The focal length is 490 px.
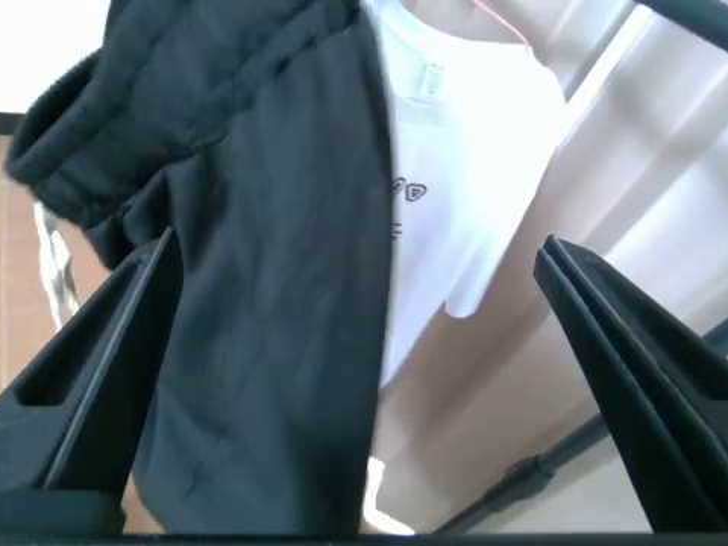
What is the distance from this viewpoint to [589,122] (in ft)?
2.335

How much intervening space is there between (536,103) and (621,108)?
0.131m

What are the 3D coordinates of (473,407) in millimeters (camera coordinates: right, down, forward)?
(199, 246, 921)

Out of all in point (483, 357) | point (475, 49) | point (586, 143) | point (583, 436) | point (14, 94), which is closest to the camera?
point (583, 436)

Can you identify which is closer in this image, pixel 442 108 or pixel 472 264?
pixel 442 108

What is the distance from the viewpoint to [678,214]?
2.070 ft

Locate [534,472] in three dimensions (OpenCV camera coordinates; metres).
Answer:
(0.169, 0.200, 0.504)

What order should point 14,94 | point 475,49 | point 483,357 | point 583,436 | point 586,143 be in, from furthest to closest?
point 14,94 > point 483,357 > point 586,143 > point 475,49 > point 583,436

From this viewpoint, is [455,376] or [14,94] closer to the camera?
[455,376]

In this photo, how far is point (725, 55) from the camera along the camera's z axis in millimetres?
584

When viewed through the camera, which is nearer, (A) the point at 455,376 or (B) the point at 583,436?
(B) the point at 583,436

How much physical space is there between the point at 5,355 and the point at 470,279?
1.119 m

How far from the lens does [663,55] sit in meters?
0.638

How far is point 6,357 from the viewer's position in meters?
1.131

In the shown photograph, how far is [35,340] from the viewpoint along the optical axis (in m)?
1.184

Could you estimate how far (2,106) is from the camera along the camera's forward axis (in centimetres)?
153.7

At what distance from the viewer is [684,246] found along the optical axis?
25.14 inches

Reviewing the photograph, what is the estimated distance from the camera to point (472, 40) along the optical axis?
606 millimetres

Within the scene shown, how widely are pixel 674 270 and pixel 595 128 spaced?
22.0cm

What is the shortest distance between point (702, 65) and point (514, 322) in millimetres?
468

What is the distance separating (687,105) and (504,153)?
21.8 cm

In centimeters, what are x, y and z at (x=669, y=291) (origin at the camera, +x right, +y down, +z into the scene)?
(39.6, 2.5, 66.9)

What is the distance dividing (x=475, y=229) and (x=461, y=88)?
0.722ft
